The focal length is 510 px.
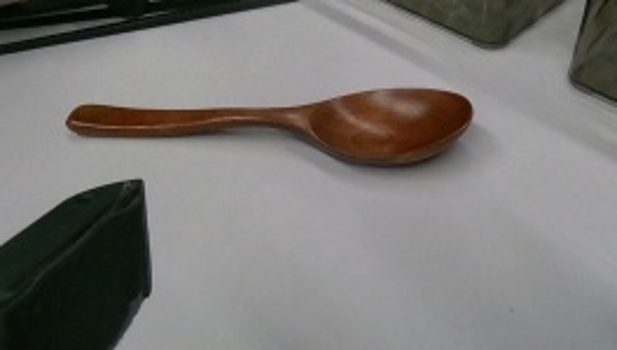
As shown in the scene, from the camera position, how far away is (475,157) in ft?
0.652

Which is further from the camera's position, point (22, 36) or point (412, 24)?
point (22, 36)

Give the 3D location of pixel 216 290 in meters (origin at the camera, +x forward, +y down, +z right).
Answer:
(0.178, 0.040, -0.031)

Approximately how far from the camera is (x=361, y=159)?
19.9 centimetres

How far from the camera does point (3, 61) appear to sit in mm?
302

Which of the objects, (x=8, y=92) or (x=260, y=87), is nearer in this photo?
(x=260, y=87)

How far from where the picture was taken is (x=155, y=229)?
200 millimetres

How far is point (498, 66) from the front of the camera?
233mm

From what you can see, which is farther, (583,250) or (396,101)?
(396,101)

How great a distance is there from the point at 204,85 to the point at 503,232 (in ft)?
0.527

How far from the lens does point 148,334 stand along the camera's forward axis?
0.560ft

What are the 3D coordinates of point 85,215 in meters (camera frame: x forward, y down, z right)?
(0.077, 0.006, -0.033)

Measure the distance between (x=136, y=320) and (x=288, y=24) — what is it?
17.9 centimetres

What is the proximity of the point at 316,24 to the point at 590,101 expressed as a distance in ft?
0.478

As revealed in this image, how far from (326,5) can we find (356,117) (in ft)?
0.377

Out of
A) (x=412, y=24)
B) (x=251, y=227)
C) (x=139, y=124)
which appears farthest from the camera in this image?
(x=412, y=24)

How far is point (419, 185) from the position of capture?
19.4 centimetres

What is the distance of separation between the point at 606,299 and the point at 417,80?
0.124 m

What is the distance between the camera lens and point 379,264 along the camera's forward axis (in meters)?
0.174

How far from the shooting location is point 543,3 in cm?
24.7

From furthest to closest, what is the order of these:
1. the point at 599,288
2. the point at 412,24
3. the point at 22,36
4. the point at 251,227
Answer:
the point at 22,36 → the point at 412,24 → the point at 251,227 → the point at 599,288

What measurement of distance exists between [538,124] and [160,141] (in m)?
0.165

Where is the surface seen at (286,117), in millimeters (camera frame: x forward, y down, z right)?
(215, -24, -9)
